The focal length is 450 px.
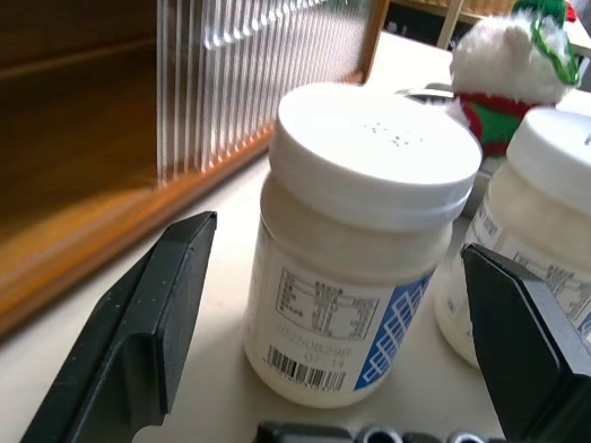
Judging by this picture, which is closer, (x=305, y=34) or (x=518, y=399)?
(x=518, y=399)

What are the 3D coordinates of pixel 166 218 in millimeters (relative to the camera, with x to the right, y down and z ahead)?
(-63, -2, 222)

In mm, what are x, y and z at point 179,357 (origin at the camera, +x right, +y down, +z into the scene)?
(-21, 25, 83)

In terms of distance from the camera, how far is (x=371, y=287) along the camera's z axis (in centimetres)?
12.0

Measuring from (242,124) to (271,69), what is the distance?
0.120ft

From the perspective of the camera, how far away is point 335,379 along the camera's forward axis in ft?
0.464

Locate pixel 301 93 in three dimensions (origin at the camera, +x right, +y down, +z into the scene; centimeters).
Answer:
(0.2, -3.8, 13.2)

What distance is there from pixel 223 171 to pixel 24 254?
106 millimetres

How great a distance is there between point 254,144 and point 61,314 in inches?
5.56

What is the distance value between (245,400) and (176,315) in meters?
0.089

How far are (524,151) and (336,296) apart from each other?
7.9 centimetres

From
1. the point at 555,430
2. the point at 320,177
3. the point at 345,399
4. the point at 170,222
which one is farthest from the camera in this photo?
the point at 170,222

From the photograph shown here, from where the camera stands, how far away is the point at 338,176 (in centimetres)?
10.3

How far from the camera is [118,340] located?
2.69 inches

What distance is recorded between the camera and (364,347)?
5.28 inches

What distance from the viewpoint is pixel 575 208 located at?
131 millimetres

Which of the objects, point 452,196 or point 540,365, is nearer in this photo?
point 540,365

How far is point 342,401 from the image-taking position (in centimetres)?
15.0

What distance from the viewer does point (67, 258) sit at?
6.72 inches

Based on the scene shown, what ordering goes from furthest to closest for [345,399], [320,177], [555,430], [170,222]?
[170,222], [345,399], [320,177], [555,430]

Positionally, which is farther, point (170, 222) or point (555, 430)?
point (170, 222)

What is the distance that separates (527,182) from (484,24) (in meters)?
0.146

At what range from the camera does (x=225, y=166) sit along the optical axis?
24.8 cm
